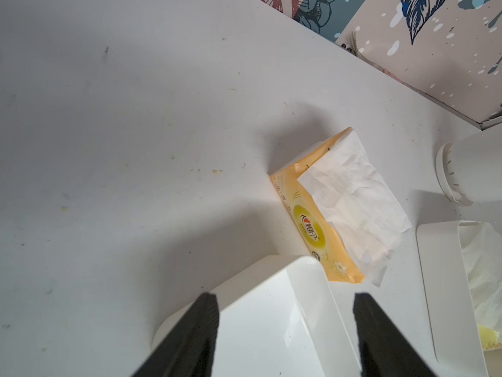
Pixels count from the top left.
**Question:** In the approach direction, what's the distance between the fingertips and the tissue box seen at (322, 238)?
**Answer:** 11.8 cm

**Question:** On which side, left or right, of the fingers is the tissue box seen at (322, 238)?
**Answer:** right

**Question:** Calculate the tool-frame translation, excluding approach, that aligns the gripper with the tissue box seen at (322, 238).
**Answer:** right 3.3 cm and down 7.8 cm

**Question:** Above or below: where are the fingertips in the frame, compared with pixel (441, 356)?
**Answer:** above

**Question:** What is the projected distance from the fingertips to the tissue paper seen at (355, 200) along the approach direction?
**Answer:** 13.7 cm

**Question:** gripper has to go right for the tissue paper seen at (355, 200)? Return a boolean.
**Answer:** true

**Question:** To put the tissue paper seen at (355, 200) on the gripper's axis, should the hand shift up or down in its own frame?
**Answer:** down

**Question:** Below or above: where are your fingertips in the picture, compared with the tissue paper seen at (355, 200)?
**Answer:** below

